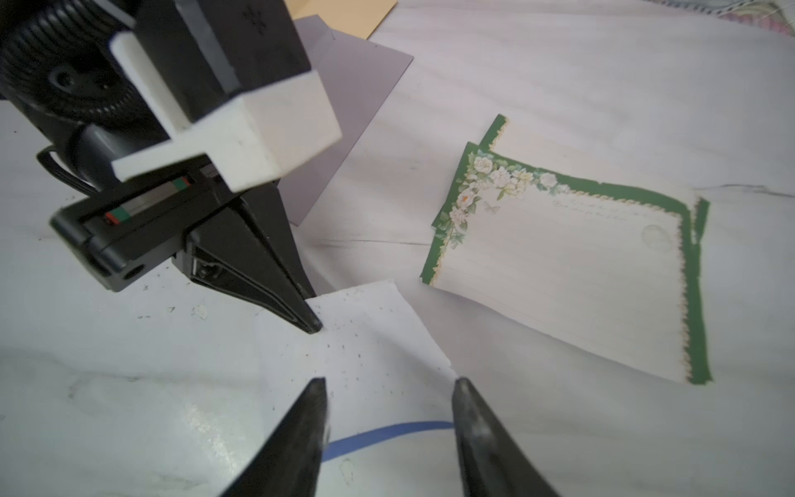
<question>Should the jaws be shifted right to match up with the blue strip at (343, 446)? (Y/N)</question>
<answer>N</answer>
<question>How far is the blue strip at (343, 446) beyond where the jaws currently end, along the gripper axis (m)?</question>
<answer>0.030 m</answer>
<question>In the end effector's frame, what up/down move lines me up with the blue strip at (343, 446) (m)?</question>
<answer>down by 0.082 m</answer>
